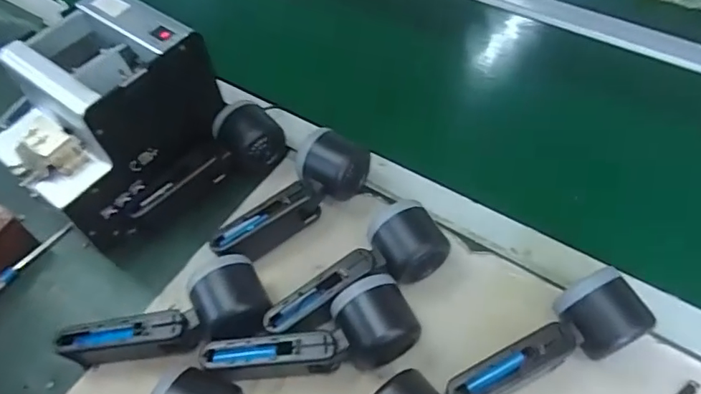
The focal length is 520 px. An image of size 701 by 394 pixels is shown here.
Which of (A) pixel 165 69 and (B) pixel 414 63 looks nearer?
(A) pixel 165 69

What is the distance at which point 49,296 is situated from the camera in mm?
482

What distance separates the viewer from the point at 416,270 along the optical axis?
433 millimetres

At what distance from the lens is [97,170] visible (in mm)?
451

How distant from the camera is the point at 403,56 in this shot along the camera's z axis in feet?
2.63

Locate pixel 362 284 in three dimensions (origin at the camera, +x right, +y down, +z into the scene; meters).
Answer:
(0.009, 0.070, 0.416)

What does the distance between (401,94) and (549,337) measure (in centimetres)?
52.3

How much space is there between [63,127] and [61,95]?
81 millimetres

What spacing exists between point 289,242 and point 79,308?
0.19 m

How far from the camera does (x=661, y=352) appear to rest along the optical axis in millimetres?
409

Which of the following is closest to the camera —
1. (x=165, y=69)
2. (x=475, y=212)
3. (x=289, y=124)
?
(x=165, y=69)

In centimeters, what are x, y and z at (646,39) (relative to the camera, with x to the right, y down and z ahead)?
(38.0, -20.3, 66.8)

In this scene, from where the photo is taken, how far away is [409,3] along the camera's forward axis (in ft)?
2.53

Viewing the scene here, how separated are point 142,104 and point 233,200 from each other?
0.433 feet

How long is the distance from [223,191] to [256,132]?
0.07 metres

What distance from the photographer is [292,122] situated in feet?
1.90

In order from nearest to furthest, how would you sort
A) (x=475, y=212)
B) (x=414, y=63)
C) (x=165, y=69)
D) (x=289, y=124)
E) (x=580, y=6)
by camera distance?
(x=165, y=69) → (x=475, y=212) → (x=289, y=124) → (x=580, y=6) → (x=414, y=63)

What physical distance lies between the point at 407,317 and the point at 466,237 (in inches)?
4.52

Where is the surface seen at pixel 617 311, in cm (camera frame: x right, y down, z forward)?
(19.6, 8.5, 38.2)

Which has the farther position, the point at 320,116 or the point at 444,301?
the point at 320,116

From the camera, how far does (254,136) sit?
1.672ft

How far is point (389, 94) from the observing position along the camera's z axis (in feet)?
2.71
